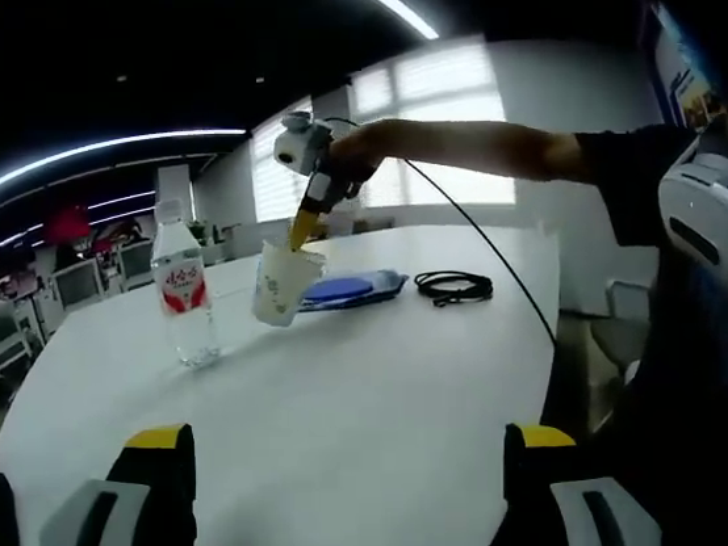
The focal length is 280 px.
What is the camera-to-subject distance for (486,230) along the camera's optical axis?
1.481 meters

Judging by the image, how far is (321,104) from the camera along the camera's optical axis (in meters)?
3.143

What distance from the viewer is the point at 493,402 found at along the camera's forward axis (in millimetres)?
169

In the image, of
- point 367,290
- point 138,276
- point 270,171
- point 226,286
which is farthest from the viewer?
point 270,171

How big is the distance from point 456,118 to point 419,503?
273.8 cm

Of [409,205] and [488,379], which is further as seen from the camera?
[409,205]

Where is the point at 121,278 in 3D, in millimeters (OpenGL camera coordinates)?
(-2283, 11, -1887)

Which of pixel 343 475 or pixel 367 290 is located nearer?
pixel 343 475

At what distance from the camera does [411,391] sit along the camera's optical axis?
0.196 m

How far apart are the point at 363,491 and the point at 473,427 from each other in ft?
0.269

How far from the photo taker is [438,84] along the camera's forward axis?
2193 millimetres

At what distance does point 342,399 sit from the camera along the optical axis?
0.194 meters

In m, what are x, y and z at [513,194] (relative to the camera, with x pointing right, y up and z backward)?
(1.256, 0.684, -2.049)

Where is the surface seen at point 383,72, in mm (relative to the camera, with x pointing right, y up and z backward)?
(230, 2266, -2530)

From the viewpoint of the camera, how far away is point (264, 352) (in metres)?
0.280

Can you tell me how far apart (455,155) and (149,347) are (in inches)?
19.94

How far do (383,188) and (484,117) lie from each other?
4.388 feet

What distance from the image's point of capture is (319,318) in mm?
369

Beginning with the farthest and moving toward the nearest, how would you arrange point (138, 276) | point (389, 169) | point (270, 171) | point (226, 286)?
point (270, 171)
point (389, 169)
point (138, 276)
point (226, 286)

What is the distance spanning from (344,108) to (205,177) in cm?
448.4

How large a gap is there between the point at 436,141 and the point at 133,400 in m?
0.466

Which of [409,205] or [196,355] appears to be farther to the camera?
[409,205]

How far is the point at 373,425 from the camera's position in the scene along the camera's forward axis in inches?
6.41
